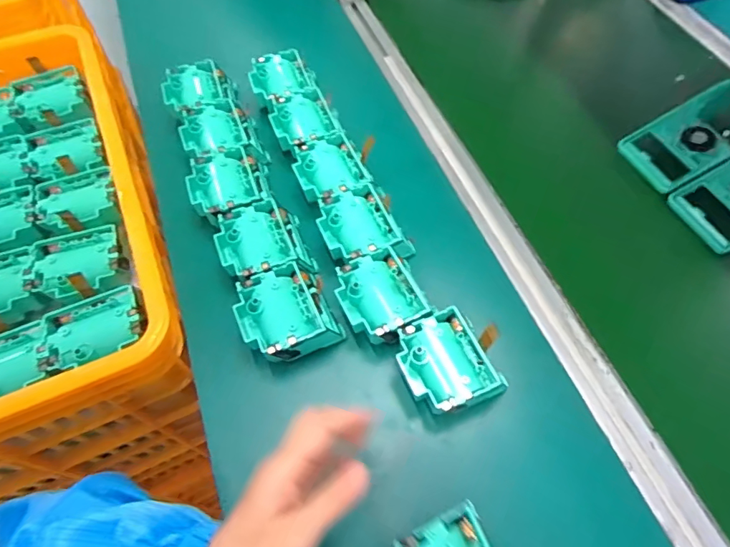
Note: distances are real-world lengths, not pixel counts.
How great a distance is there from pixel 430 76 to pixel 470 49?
0.277 feet

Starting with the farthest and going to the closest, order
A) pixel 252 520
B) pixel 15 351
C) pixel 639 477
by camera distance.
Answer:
1. pixel 15 351
2. pixel 639 477
3. pixel 252 520

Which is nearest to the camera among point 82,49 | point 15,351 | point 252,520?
point 252,520

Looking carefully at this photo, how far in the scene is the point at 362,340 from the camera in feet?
1.385

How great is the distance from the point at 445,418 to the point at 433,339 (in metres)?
0.066

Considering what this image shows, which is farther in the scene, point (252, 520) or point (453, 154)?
point (453, 154)

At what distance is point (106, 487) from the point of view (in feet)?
1.044

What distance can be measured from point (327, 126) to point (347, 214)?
121 millimetres

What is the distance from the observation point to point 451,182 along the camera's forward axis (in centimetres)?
52.0

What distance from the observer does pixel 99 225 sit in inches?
18.80

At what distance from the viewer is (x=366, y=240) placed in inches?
17.12

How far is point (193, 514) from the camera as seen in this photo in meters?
0.299

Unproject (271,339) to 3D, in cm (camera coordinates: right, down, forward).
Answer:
(-7.7, 5.4, 39.4)

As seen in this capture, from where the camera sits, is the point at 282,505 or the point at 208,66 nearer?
the point at 282,505

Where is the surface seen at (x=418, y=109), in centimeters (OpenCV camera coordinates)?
(6.4, -19.8, 57.0)

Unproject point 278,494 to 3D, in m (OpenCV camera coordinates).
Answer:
(-0.049, 0.126, 0.272)

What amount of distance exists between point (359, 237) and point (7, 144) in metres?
0.406

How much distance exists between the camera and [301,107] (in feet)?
1.733

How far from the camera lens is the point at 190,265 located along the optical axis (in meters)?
0.492

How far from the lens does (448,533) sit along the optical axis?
0.291m

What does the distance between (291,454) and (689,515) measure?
30.6 cm

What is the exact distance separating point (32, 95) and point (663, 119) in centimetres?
73.5

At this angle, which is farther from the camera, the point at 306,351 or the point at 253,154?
the point at 253,154
